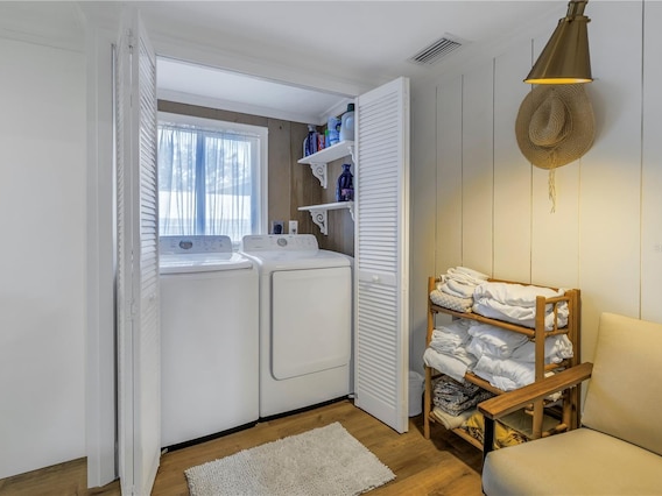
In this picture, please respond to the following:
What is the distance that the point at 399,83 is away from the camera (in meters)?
1.99

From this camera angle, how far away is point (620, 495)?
40.8 inches

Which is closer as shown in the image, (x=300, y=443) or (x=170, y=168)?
(x=300, y=443)

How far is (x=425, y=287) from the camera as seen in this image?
8.02 feet

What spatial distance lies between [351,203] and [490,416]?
5.14 feet

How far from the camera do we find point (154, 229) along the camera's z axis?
64.9 inches

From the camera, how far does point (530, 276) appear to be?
1806 millimetres

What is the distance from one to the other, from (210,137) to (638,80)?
2.53 m

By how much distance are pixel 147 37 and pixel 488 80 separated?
5.69 ft

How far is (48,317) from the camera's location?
1.72 m

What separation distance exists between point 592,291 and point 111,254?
2.17 m

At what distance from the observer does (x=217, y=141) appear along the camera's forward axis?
2.79m

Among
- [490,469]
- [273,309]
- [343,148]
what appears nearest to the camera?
[490,469]

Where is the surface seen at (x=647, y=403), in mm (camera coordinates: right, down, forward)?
(1083, 533, 1247)

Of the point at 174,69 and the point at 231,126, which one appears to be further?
the point at 231,126

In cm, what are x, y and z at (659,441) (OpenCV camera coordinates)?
(109, 64, 121)

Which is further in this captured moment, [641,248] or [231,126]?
[231,126]

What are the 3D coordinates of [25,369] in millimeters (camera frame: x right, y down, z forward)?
(-1479, 588, 1688)

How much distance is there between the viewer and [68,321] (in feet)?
5.79

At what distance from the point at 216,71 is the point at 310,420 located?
7.21 ft

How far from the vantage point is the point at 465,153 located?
213 centimetres

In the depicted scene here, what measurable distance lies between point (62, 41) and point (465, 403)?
2.74 m

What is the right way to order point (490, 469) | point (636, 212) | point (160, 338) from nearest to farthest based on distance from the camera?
point (490, 469), point (636, 212), point (160, 338)
